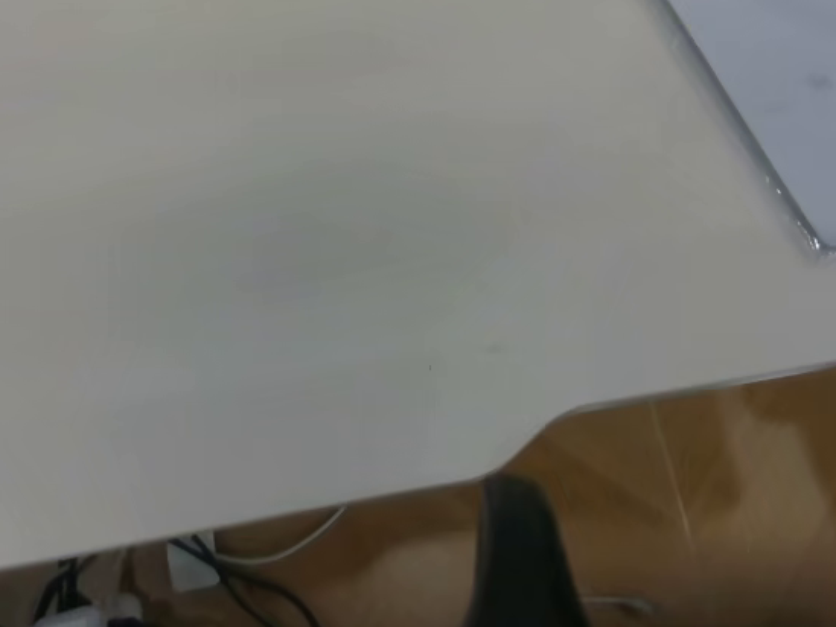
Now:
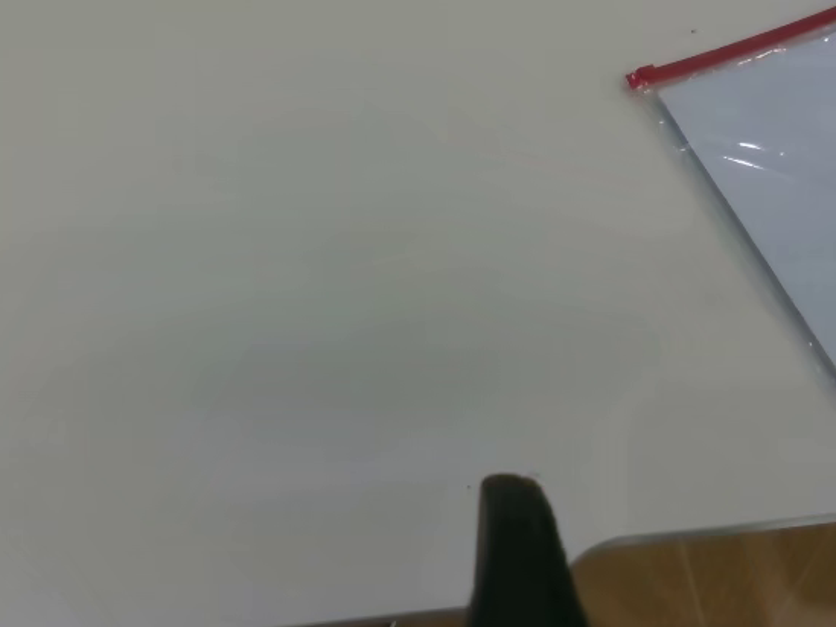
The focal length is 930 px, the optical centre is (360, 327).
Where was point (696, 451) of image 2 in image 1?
[661, 311]
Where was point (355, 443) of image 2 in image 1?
[311, 330]
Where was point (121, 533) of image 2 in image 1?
[75, 441]
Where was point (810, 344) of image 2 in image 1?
[778, 190]
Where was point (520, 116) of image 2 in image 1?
out of view
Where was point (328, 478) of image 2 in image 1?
[285, 369]
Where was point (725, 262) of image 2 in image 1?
[689, 106]
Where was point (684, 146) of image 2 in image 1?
out of view
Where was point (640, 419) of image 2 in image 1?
[603, 283]
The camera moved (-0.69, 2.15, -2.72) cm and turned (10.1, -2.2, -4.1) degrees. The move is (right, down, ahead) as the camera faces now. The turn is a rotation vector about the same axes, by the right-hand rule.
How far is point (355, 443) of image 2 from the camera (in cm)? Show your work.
In image 1: (311, 330)
Lens distortion: small
Without the rotation = (311, 330) rotated by (-10.1, 2.2, 4.1) degrees = (340, 493)
Parallax in y = 493 - 443 = 50 px
Pixels from centre = 493 - 327 = 166 px
Depth = (focal length · move down - pixels from centre · move ahead) / parallax = (930 · 2.15 - 166 · (-2.72)) / 50 = (1999.5 - (-451.52)) / 50 = 2451.02 / 50 = 49.0 cm
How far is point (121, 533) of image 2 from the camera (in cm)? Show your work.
In image 1: (75, 441)
Lens distortion: small
Without the rotation = (75, 441) rotated by (-10.1, 2.2, 4.1) degrees = (91, 590)
Parallax in y = 590 - 533 = 57 px
Pixels from centre = 590 - 327 = 263 px
Depth = (focal length · move down - pixels from centre · move ahead) / parallax = (930 · 2.15 - 263 · (-2.72)) / 57 = (1999.5 - (-715.36)) / 57 = 2714.86 / 57 = 47.6 cm
